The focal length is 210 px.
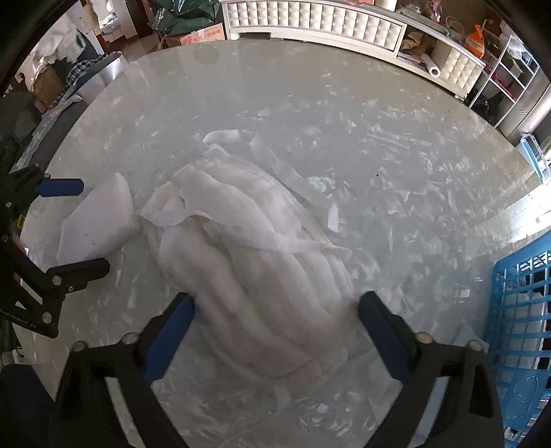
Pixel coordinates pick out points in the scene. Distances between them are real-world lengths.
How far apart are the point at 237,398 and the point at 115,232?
0.368ft

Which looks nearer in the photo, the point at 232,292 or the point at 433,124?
the point at 232,292

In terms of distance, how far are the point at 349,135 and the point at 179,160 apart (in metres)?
0.11

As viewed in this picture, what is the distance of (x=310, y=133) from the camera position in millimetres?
119

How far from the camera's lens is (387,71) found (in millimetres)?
151

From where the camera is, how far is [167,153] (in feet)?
0.39

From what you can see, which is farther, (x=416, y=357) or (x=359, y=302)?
(x=359, y=302)

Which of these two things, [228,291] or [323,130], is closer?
[228,291]

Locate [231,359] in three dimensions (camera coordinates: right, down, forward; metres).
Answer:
(-0.020, 0.057, 0.082)

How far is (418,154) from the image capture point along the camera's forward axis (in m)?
0.11

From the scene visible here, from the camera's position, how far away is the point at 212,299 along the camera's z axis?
0.09 metres

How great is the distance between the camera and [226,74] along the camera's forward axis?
14.8 cm

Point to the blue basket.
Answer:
(519,320)

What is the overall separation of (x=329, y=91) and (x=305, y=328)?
16.2cm

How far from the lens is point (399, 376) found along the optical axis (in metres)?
0.05

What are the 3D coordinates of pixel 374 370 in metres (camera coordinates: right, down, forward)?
(0.049, 0.067, 0.080)

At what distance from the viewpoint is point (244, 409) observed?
7.6 cm

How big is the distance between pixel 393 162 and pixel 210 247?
11.6 centimetres
